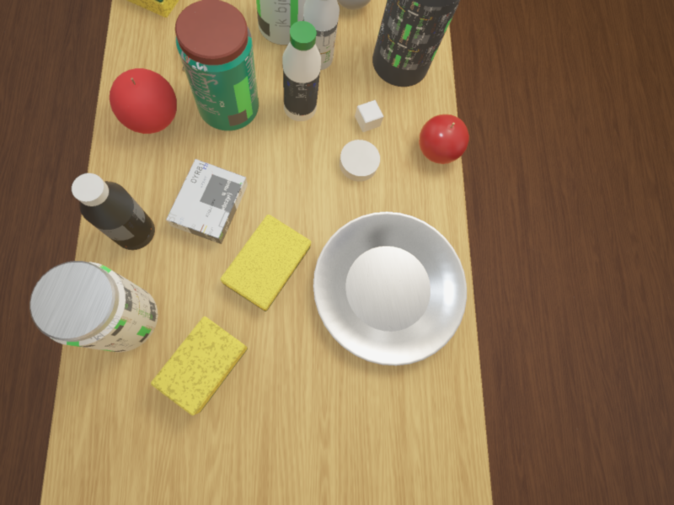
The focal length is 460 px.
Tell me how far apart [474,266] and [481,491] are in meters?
1.082

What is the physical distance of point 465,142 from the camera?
0.617m

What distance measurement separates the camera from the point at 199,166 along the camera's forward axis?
595 mm

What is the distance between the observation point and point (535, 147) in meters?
1.711

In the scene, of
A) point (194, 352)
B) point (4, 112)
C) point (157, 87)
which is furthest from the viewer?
point (4, 112)

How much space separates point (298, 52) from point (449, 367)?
16.83 inches

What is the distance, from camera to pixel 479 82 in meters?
1.763

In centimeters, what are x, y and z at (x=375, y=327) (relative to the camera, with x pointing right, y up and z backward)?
(4.9, -9.6, -58.6)

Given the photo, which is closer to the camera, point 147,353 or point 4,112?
point 147,353

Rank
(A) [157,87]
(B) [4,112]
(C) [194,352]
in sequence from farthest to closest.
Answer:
(B) [4,112] → (A) [157,87] → (C) [194,352]

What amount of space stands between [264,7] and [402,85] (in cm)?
22.3

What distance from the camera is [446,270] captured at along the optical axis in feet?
1.988

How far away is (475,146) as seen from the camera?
5.534 ft

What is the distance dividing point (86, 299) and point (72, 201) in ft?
4.083

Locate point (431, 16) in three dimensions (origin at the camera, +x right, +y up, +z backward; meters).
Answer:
(0.115, 0.286, -0.555)

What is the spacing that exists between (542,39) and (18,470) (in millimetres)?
2326

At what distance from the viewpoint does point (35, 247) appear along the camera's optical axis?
1.435 m

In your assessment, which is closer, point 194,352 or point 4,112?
point 194,352

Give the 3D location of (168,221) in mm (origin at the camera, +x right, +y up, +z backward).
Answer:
(-214, 39, -579)

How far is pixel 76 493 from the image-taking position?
50.9cm

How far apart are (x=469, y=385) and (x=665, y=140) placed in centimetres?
173.5

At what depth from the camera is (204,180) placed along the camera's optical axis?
59.1cm

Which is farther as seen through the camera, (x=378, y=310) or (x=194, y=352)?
(x=378, y=310)
